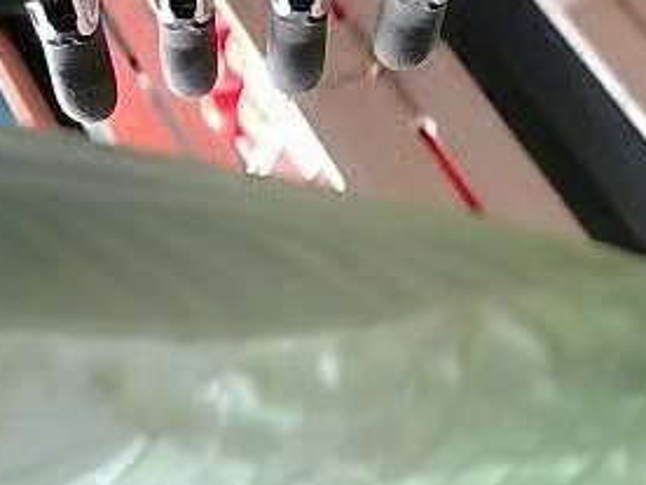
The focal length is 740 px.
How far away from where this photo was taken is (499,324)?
10.1 cm

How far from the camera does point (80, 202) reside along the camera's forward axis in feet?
0.323

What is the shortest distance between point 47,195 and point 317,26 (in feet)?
0.352

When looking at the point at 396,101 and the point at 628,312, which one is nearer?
the point at 628,312

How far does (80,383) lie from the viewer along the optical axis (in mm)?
96

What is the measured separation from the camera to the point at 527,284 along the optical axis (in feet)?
0.335

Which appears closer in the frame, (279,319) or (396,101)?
(279,319)

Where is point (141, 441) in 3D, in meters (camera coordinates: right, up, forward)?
(-0.026, -0.028, 0.102)

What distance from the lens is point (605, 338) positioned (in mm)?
102

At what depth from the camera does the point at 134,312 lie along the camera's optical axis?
3.79 inches

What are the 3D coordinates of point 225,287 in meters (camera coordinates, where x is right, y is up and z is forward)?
(-0.013, -0.006, 0.099)

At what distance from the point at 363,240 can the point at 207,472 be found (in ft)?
0.128

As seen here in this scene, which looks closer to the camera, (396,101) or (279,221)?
(279,221)

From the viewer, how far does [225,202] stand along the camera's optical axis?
10.5cm

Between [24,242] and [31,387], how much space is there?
19mm

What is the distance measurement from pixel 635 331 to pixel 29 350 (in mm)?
79

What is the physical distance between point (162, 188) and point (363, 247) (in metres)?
0.029

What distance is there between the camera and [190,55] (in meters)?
0.188

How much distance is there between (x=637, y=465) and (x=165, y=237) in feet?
0.235

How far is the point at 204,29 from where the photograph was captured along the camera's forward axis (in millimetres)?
186

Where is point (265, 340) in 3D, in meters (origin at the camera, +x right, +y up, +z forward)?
(-0.008, -0.013, 0.099)
